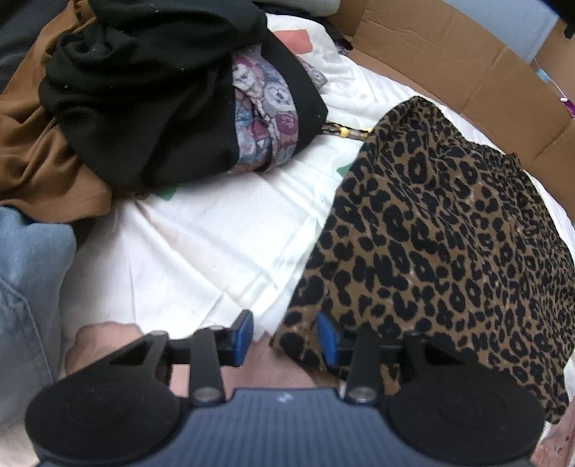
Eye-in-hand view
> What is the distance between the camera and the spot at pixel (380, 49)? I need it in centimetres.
Approximately 38.2cm
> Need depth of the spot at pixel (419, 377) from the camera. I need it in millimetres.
Approximately 61mm
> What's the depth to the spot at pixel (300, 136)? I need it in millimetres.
Approximately 218mm
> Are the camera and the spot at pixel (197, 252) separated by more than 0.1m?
Yes
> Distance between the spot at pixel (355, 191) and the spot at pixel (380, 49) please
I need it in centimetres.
Approximately 38.5cm
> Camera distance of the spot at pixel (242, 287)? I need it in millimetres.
Approximately 182mm
